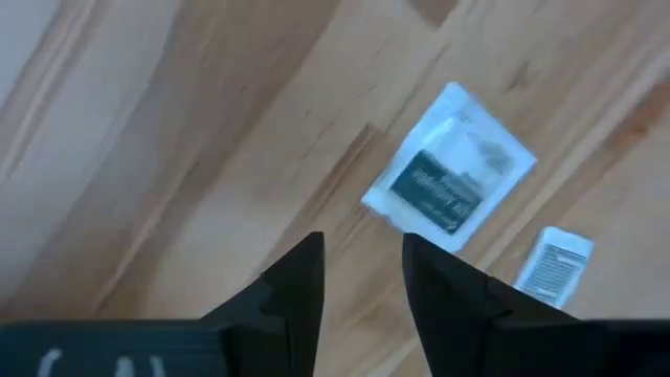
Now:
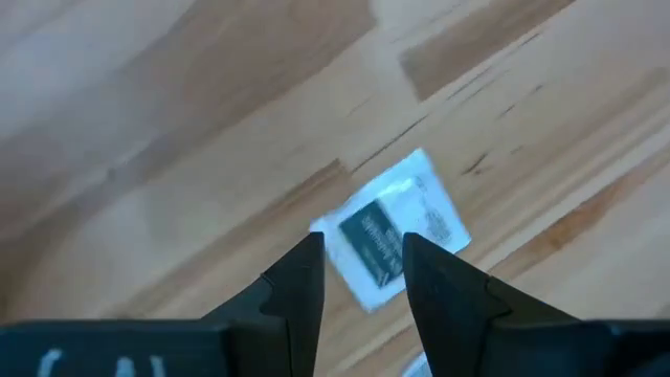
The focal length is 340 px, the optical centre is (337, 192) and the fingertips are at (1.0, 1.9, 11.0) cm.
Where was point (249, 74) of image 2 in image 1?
[256, 67]
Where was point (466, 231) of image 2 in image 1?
[528, 151]
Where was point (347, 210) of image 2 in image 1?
[395, 169]
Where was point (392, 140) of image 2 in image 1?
[419, 82]
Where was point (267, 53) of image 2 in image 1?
[265, 39]
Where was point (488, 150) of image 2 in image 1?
[527, 58]
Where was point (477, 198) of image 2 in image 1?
[531, 112]
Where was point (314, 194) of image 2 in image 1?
[357, 164]
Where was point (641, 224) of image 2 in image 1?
out of view
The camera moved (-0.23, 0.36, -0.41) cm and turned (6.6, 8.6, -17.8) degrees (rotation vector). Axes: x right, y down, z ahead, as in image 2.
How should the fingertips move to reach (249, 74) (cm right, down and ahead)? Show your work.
In image 1: (256, 67)
Lens distortion: small
Corrected for the turn = (256, 67) rotated by (-6.6, -8.6, 17.8) degrees = (242, 79)
Parallax in x = 242 − 249 = -7 px, too small to triangulate
Estimated depth ≈ 12.6 cm
Right of the camera = (x − centre x) × depth / focal length = (249 − 337) × 12.6 / 340 = -3.3 cm
Down from the camera = (y − centre y) × depth / focal length = (74 − 192) × 12.6 / 340 = -4.4 cm
From the fingertips = (right, down, depth) − fingertips = (-3.3, -4.4, 12.6) − (1.0, 1.9, 11.0) = (-4.3, -6.3, 1.6) cm
Would the fingertips close on that exact spot? no
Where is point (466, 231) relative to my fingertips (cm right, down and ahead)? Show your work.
In image 1: (528, 151)
Lens distortion: small
Corrected for the turn = (528, 151) rotated by (-6.6, -8.6, 17.8) degrees = (464, 240)
Parallax in y = 240 − 231 = 9 px, too small to triangulate
Estimated depth ≈ 16.5 cm
Right of the camera = (x − centre x) × depth / focal length = (466 − 337) × 16.5 / 340 = 6.3 cm
Down from the camera = (y − centre y) × depth / focal length = (231 − 192) × 16.5 / 340 = 1.9 cm
From the fingertips = (right, down, depth) − fingertips = (6.3, 1.9, 16.5) − (1.0, 1.9, 11.0) = (5.3, 0.0, 5.5) cm
Would the fingertips close on that exact spot? no
